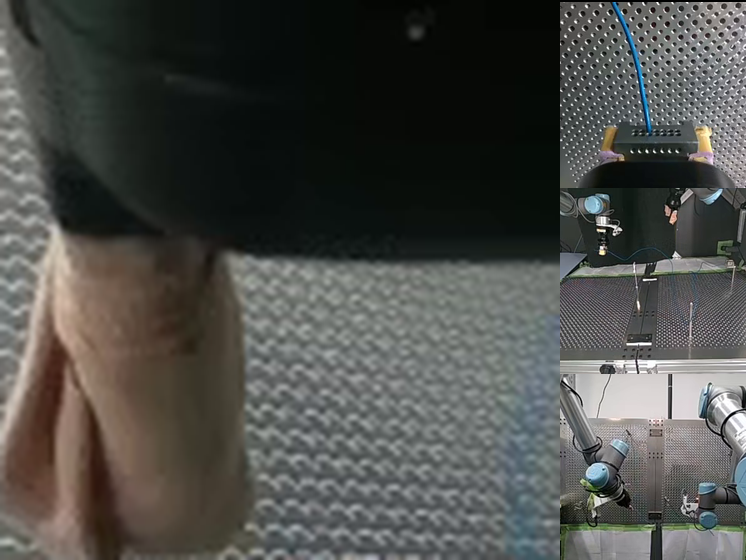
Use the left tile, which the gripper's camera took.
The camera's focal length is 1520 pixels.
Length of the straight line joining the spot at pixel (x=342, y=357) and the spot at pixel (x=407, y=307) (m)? 0.076
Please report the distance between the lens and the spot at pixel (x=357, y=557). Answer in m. 0.756
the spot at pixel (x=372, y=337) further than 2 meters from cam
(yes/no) no
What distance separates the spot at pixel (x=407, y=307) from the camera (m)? 0.896
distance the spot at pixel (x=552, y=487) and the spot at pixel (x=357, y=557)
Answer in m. 0.169
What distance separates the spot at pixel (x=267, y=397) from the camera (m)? 0.790
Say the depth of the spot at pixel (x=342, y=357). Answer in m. 0.838
